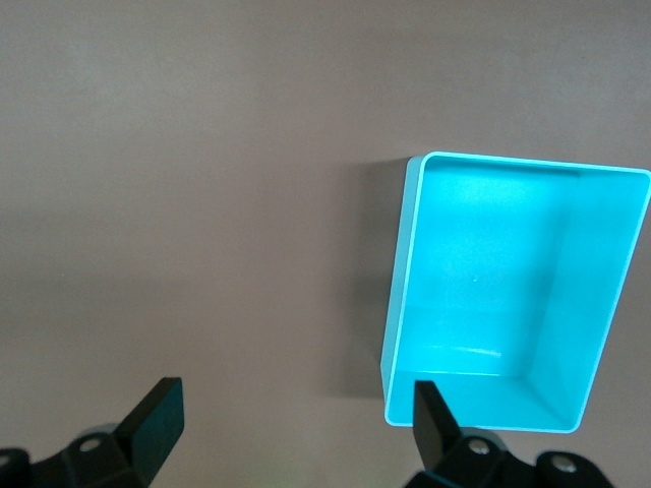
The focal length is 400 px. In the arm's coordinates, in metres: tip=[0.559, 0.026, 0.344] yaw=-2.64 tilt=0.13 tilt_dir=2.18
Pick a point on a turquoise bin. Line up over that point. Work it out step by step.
Turquoise bin: pixel (514, 251)
Going straight down, the gripper lands at: (312, 224)
Error right in the image: about 0.266 m
Error up in the image: about -0.042 m
Image right, in the arm's axes = (cos(yaw), sin(yaw)) = (cos(-2.64), sin(-2.64)) = (-0.877, -0.481)
Image up, in the arm's axes = (-sin(yaw), cos(yaw)) = (0.481, -0.877)
Move = error right * image right + error up * image up = 0.266 * (-0.877, -0.481) + (-0.042) * (0.481, -0.877) = (-0.253, -0.091) m
Target = tip + move = (0.559, 0.026) + (-0.253, -0.091) = (0.306, -0.065) m
Distance to move = sqrt((-0.253)^2 + (-0.091)^2) = 0.269 m
Lined up before the move (within 0.02 m)? 0.269 >= 0.02, so no
